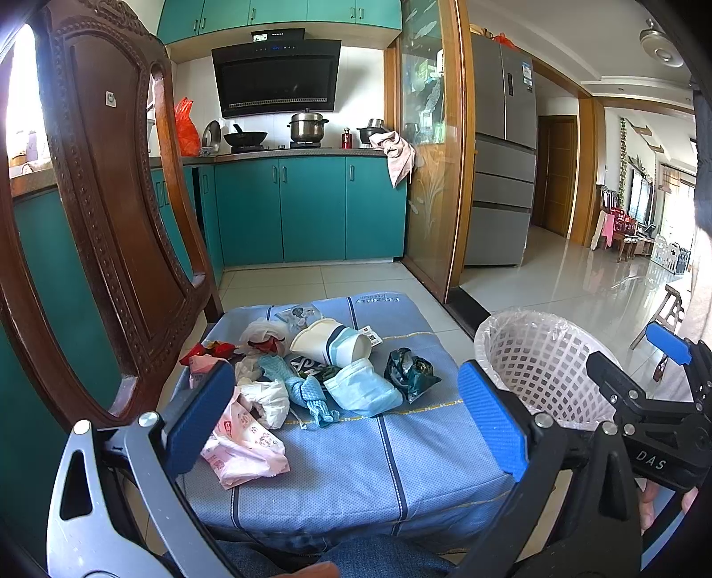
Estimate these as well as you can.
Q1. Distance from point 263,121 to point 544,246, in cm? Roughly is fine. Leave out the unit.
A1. 332

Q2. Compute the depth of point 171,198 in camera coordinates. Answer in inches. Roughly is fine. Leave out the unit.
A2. 15

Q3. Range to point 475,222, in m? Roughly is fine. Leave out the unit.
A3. 1.74

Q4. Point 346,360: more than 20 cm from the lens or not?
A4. Yes

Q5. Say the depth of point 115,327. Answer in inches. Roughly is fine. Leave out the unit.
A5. 8

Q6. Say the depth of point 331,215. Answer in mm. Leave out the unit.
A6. 1733

